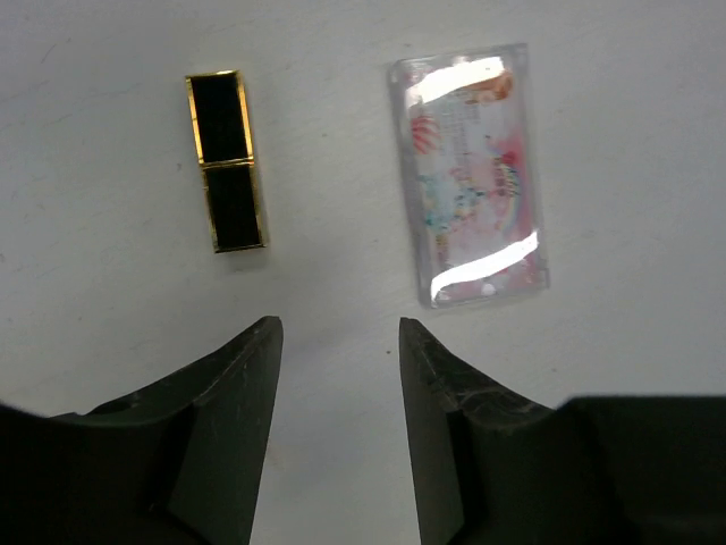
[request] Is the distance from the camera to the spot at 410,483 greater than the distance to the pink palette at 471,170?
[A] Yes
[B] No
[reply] [A]
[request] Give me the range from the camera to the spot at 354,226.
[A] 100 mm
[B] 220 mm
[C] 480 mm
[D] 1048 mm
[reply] [B]
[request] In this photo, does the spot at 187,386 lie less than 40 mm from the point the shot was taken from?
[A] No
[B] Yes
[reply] [A]
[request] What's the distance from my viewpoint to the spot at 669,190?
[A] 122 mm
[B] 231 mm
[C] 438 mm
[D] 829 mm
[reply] [B]
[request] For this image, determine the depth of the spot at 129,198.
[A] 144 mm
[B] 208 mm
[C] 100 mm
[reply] [B]
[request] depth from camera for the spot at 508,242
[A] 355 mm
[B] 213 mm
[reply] [B]
